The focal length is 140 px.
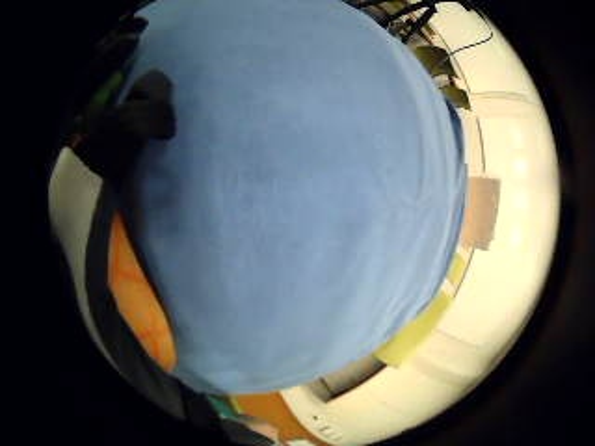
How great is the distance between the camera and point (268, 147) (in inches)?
2.60

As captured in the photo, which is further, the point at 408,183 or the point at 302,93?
the point at 408,183

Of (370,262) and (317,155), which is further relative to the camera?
(370,262)

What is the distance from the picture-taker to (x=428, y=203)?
0.375ft

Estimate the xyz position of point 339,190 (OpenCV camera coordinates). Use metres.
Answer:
(0.023, -0.015, 0.083)

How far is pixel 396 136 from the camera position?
3.56 inches

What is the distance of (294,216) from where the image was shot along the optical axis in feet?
0.250

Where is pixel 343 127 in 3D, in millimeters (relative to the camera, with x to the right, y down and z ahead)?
(26, -55, 78)

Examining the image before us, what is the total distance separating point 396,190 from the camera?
99mm

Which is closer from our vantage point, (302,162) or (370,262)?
(302,162)

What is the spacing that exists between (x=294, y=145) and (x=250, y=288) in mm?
85

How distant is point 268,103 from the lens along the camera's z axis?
0.059 metres

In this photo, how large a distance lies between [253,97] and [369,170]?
83 millimetres

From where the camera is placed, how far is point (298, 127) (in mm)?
70

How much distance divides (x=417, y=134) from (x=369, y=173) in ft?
0.273

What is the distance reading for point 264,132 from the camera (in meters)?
0.063

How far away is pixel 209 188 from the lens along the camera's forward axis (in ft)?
0.189

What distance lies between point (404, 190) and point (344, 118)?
0.077 m

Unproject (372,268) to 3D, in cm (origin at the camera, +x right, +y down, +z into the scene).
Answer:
(5.8, 4.4, 10.3)

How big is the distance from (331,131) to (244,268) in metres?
0.095

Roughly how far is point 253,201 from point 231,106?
4.9 centimetres
